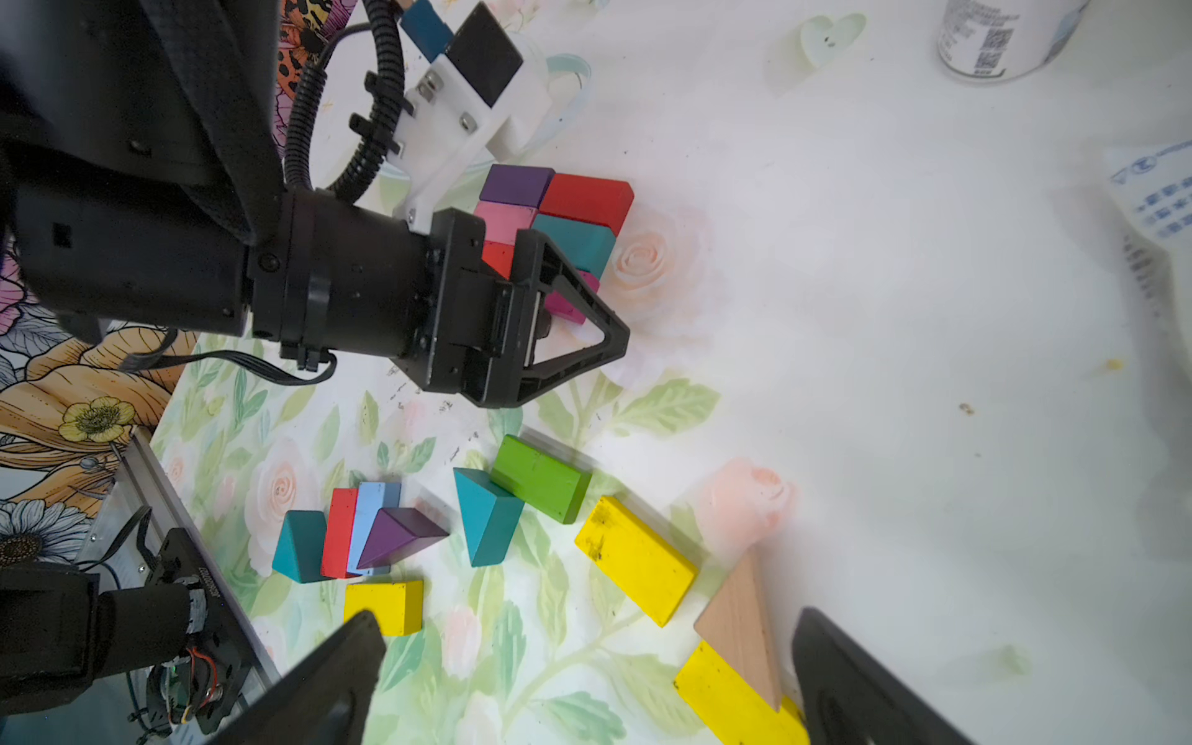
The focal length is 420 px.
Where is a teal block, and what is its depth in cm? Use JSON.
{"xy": [490, 508], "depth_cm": 23.9}
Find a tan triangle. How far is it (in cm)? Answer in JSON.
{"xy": [734, 619], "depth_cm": 17.4}
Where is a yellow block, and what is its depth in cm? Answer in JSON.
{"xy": [618, 541], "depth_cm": 21.7}
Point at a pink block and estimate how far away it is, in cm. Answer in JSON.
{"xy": [519, 215], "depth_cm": 30.3}
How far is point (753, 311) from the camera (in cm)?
22.7
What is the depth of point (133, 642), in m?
0.330
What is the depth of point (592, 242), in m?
0.267
